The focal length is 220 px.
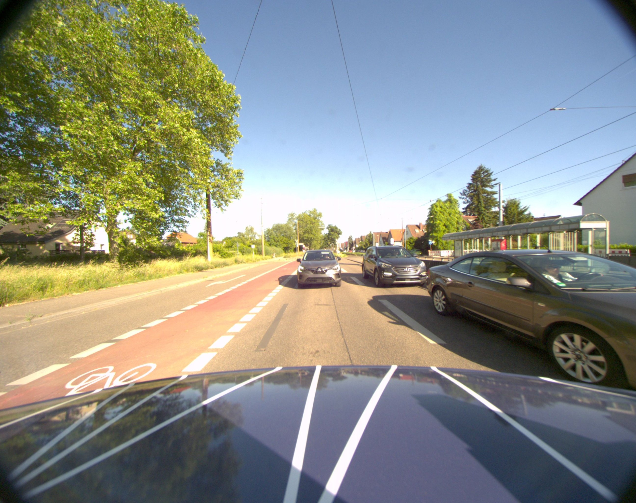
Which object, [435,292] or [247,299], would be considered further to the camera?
[247,299]

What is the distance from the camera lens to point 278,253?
169 feet

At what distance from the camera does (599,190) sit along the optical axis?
24687 mm

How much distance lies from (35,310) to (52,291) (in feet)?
5.77

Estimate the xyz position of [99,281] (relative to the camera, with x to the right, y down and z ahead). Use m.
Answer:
(-9.35, 1.17, 9.53)

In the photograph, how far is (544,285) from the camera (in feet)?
12.2

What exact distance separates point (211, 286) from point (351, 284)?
22.9 feet

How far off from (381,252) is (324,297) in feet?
12.5

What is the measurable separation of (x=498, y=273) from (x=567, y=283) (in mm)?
1012

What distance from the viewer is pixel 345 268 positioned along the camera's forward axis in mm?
19378

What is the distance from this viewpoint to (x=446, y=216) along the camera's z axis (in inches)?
1768

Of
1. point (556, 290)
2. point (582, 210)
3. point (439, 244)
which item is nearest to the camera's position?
point (556, 290)

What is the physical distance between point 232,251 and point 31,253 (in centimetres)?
2309

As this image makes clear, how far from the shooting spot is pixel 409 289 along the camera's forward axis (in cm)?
882

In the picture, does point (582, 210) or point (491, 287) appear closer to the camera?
point (491, 287)

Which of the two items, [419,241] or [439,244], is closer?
[439,244]

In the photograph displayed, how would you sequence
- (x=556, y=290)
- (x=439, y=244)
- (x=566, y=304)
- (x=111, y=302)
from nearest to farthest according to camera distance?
(x=566, y=304)
(x=556, y=290)
(x=111, y=302)
(x=439, y=244)

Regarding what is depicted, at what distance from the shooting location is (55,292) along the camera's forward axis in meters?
7.93

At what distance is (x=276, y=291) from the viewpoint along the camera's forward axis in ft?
30.9

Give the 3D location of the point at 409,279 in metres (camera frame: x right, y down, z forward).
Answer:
(3.30, 0.92, 8.13)

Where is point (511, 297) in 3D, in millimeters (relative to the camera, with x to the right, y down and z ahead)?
(2593, 589, 3019)

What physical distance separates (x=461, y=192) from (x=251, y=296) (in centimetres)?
8945

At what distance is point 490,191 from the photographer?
7046 centimetres
